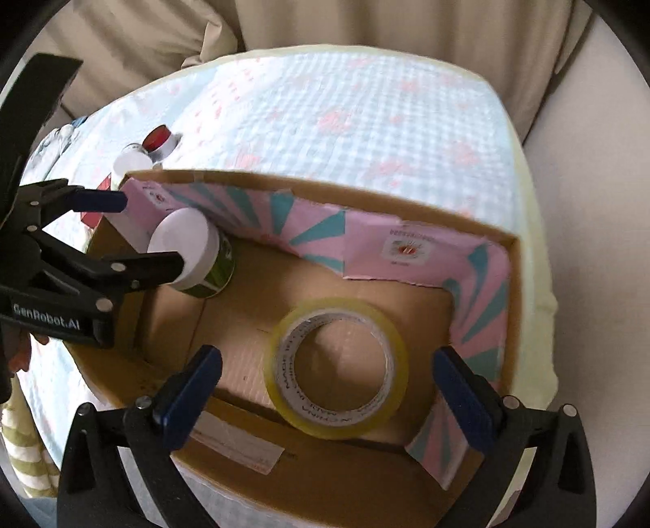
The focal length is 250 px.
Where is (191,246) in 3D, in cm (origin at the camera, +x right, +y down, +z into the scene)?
(-10.2, -2.0, 17.2)

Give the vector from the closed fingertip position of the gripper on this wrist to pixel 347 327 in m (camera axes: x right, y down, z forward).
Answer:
(0.016, 0.007, 0.066)

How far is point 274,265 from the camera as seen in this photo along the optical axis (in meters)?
0.220

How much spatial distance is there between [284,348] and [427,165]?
23.2 cm

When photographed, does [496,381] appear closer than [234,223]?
Yes

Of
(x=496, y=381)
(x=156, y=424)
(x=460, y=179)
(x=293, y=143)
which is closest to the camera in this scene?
(x=156, y=424)

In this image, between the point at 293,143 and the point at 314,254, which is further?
the point at 293,143

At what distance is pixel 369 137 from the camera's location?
10.32 inches

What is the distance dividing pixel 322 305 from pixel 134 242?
0.195 m

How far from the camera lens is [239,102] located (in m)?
0.320

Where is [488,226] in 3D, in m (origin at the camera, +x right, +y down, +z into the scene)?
(0.089, -0.025, 0.115)

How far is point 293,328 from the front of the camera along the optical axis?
162 millimetres

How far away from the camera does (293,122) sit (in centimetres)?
28.4

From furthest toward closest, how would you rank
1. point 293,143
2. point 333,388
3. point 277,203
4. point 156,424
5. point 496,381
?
1. point 293,143
2. point 333,388
3. point 277,203
4. point 496,381
5. point 156,424

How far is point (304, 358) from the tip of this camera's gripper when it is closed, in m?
0.073

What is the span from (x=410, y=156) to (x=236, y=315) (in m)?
0.243

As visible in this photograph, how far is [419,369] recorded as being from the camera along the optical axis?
180 millimetres

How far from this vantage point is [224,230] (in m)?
0.222

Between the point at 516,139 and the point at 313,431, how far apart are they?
17.07 inches

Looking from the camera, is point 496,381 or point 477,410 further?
point 496,381

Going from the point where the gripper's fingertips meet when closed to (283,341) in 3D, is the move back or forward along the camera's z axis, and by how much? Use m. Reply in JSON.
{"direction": "forward", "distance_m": 0.030}

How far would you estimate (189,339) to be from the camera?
206mm

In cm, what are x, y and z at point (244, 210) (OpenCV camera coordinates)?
(-6.0, -4.5, 17.5)

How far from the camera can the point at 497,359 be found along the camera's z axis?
103 millimetres

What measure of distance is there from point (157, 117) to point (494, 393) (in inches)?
24.21

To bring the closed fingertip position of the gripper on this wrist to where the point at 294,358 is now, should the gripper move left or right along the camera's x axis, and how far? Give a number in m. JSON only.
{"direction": "left", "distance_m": 0.025}

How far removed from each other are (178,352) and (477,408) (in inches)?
9.41
